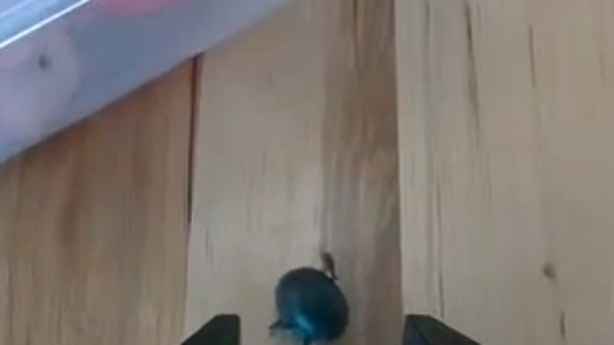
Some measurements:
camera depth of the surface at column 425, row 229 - 5.5 in
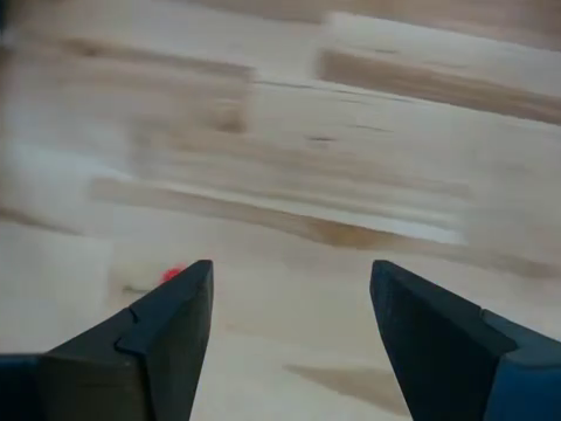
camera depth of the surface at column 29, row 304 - 10.3 in
